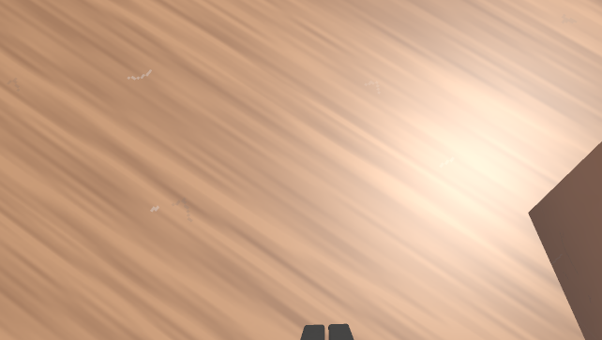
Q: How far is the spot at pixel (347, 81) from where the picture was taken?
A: 6.4in
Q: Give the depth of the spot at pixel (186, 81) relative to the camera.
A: 6.5in
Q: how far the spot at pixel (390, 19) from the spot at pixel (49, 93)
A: 3.4in
